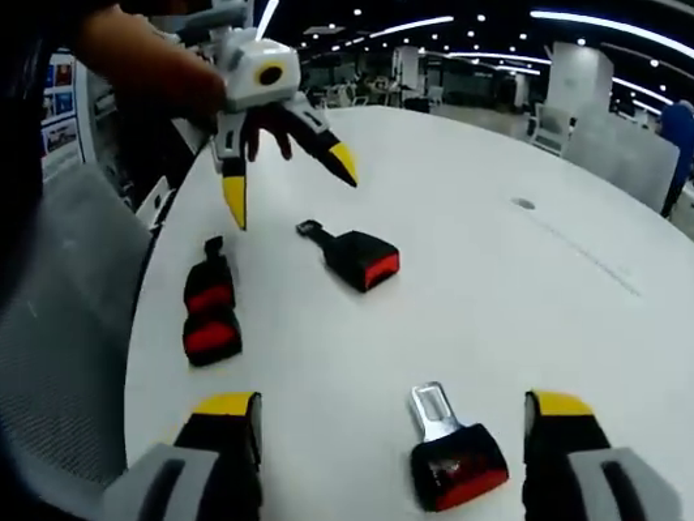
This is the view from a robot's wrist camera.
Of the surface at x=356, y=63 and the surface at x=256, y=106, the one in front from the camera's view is the surface at x=256, y=106.
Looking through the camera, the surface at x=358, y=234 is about 0.29 m away.
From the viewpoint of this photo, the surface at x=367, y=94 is 4.71 m away.
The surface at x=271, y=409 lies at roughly 0.17 m from the camera.
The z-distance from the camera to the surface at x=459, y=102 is 4.91 m.
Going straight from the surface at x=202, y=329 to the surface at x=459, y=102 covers 6.38 m.
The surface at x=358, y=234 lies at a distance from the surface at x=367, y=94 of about 5.48 m.
